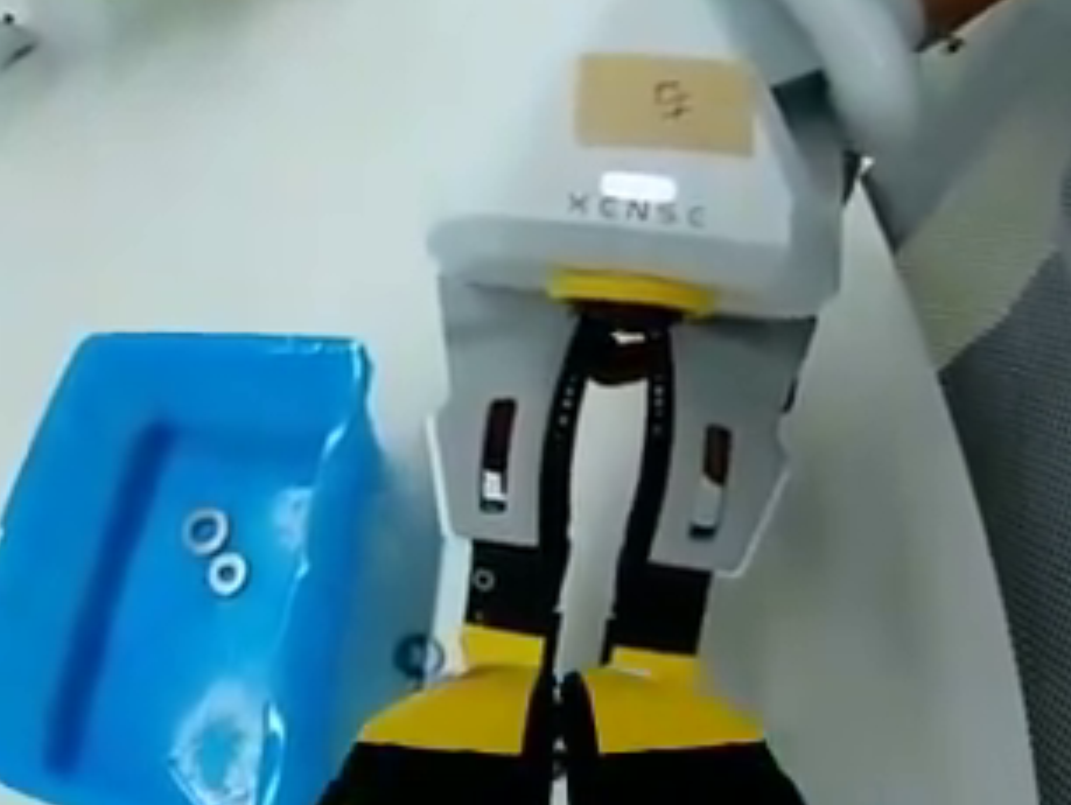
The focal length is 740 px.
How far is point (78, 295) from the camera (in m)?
0.334
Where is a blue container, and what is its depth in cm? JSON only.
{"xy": [176, 715], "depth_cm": 20.0}
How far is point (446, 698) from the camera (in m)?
0.097
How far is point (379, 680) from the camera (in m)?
0.216
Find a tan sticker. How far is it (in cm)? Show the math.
Pixel: (652, 103)
Edges: (580, 97), (751, 110)
Apparent size = sqrt((751 - 580)**2 + (110 - 97)**2) = 171 px
Physical size ~ 2.4 cm
Distance = focal length * physical size / apparent size = 740 * 2.4 / 171 = 10.4 cm
